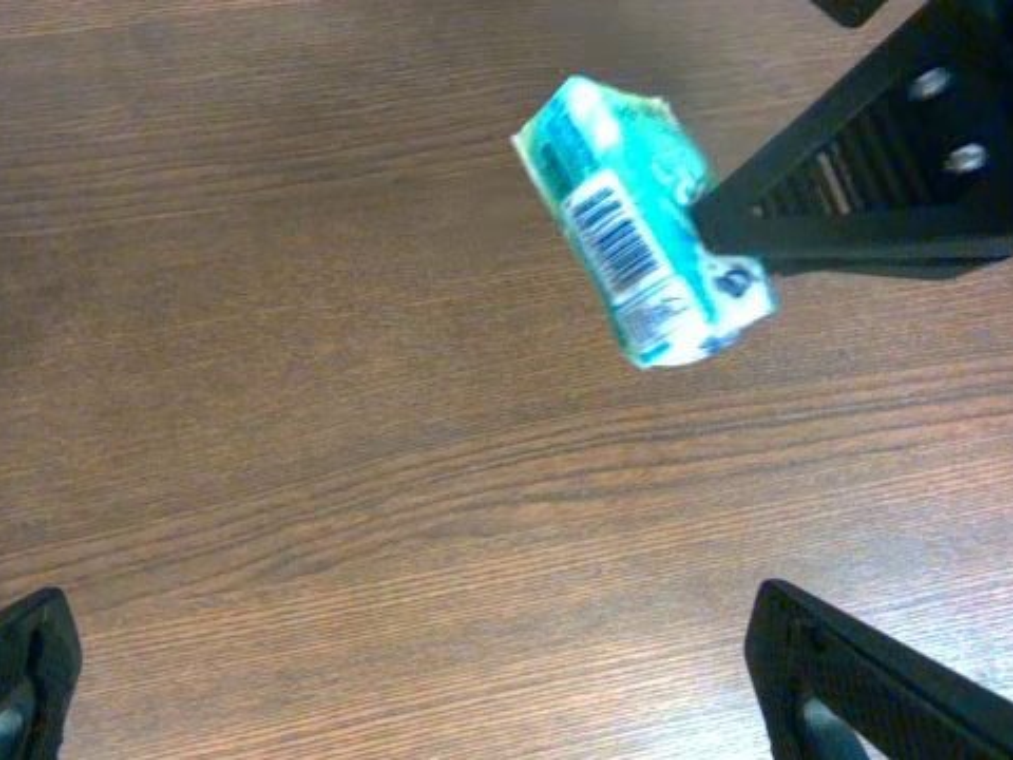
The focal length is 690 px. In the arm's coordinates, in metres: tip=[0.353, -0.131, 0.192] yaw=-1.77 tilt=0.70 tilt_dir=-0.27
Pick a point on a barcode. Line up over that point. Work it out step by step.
Barcode: at (600, 212)
Spot straight below the gripper: (382, 572)
Error right in the image ≈ 0.057 m
Error up in the image ≈ 0.103 m
Image right, in the arm's axes = (cos(yaw), sin(yaw)) = (cos(-1.77), sin(-1.77)) = (-0.198, -0.980)
Image up, in the arm's axes = (-sin(yaw), cos(yaw)) = (0.980, -0.198)
Move = error right × image right + error up × image up = 0.057 × (-0.198, -0.980) + 0.103 × (0.980, -0.198) = (0.090, -0.076) m
New position = tip + move = (0.353, -0.131) + (0.090, -0.076) = (0.443, -0.207) m
Distance to move = √(0.090² + (-0.076)²) = 0.118 m
Lined up already (within 0.02 m)? 0.118 ≥ 0.02, so no
